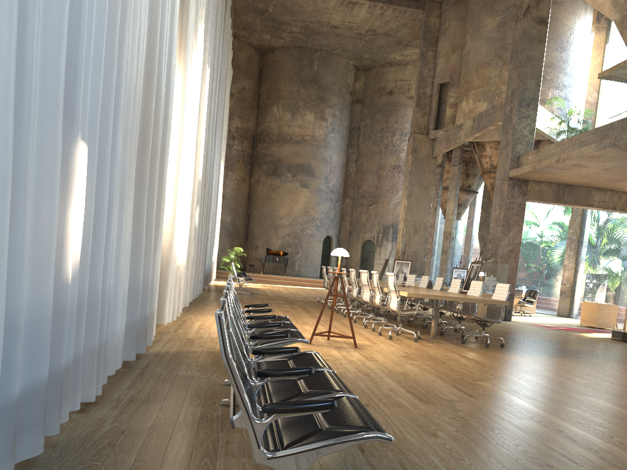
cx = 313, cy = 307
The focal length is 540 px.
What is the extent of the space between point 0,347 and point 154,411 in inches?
68.3

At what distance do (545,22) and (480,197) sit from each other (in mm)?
41930

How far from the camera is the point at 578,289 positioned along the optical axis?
33.2 meters

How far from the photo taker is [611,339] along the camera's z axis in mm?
12007

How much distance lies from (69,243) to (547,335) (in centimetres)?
1093

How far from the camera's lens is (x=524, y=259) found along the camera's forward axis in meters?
38.7

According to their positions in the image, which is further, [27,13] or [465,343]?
[465,343]

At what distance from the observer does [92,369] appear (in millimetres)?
3207

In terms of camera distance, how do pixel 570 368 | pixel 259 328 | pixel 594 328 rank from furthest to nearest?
pixel 594 328
pixel 570 368
pixel 259 328

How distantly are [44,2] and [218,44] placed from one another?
36.7ft

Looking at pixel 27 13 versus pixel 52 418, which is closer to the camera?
pixel 27 13

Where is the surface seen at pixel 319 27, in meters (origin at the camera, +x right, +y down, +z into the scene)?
(0.26, -12.50, 23.97)

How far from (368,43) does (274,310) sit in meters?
19.0

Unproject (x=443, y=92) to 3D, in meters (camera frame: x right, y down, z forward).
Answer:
(5.36, -8.86, 22.17)

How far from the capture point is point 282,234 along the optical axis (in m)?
27.1

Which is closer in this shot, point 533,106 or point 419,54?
point 533,106

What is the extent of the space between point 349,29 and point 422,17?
3386 mm

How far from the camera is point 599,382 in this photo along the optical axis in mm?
6213

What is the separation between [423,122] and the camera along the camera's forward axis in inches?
829

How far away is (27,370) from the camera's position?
2253mm

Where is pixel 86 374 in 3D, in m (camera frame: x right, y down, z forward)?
(-1.35, 0.39, 3.19)

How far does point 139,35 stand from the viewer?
3.90 meters

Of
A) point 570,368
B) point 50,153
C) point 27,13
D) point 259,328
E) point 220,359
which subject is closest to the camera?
point 27,13
